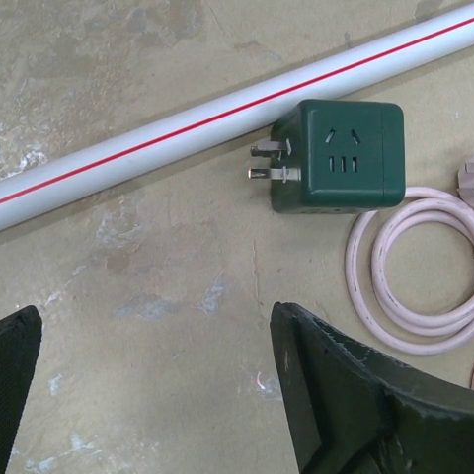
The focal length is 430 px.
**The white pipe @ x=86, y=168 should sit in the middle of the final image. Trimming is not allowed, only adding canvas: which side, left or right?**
left

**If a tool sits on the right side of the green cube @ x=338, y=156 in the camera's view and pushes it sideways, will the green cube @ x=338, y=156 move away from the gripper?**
no

